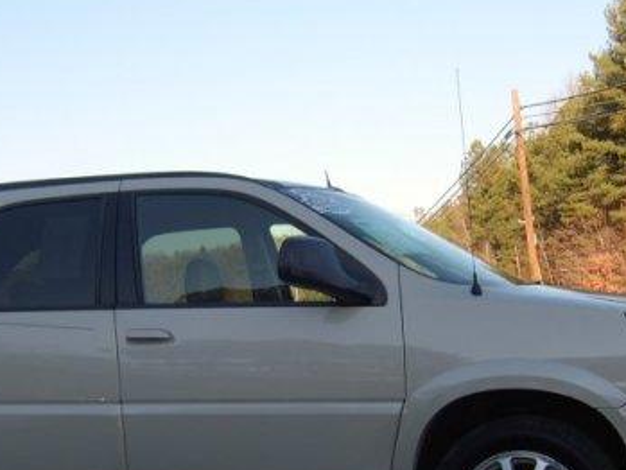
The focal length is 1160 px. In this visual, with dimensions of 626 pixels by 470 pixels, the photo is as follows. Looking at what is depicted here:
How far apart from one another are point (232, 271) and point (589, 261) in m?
51.4

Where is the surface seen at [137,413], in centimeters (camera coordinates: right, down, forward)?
(-77, 79, 507)

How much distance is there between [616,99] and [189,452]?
1915 inches

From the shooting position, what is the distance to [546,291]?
199 inches

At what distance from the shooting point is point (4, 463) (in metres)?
5.26

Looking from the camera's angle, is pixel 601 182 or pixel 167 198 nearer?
pixel 167 198

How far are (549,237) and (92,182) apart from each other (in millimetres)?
61510

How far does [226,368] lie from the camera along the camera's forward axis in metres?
4.98

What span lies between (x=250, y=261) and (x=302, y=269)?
47 centimetres

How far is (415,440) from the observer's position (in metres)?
4.80

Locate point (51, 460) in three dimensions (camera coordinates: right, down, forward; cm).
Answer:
(-119, 102, 520)

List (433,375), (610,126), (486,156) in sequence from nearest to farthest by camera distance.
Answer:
(433,375)
(486,156)
(610,126)

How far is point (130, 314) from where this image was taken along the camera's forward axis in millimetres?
5179

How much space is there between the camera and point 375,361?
483cm

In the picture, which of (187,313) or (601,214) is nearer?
(187,313)

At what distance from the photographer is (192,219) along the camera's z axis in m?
5.37

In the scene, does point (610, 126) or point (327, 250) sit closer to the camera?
point (327, 250)

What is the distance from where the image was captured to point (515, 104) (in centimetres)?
3447

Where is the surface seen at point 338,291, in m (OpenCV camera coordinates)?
(0.10, 0.24, 4.84)

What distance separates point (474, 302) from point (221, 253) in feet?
3.88

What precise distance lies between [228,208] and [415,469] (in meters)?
1.46

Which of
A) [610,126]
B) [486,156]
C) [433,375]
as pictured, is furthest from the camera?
[610,126]

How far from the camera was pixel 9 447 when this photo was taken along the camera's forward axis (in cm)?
524
